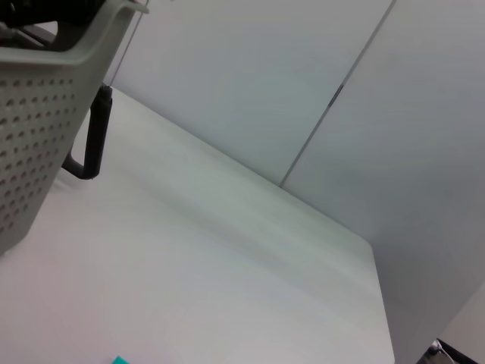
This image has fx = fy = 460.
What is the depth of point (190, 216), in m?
0.54
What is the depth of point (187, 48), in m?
0.87
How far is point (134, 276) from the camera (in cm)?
37.7
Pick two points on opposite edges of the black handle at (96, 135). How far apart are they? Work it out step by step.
Actual span ~ 8.1 cm
Edges: (76, 177), (112, 104)
Span in the image = sqrt((112 - 76)**2 + (177 - 104)**2) = 81 px
